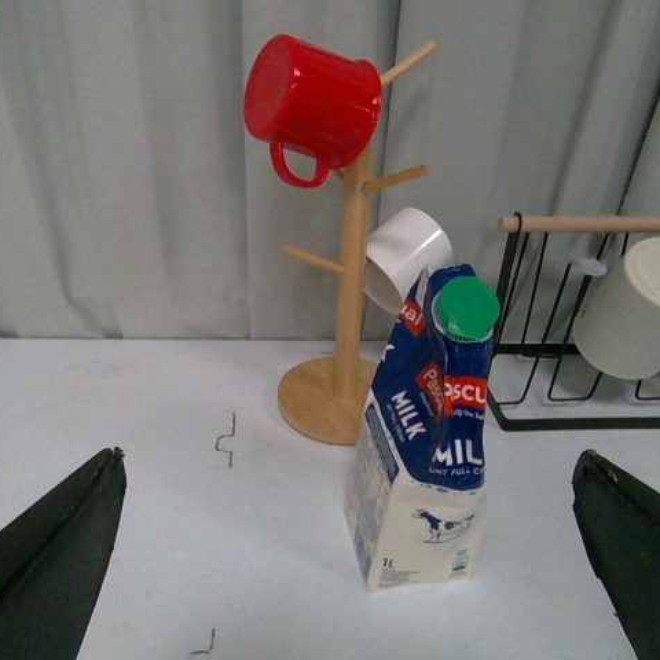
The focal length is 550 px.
Of the cup and the green cap at <468, 305>, how many sit further right in the photo than the green cap at <468, 305>: none or one?
none
If you could just squeeze the cup through an opening, would the green cap at <468, 305> make it through that same opening?
yes
Suppose the green cap at <468, 305> moved straight down the image without any sideways drift. Would it end up in the left half of the frame?
no
If you could just squeeze the cup through an opening, would the green cap at <468, 305> make it through that same opening?
yes
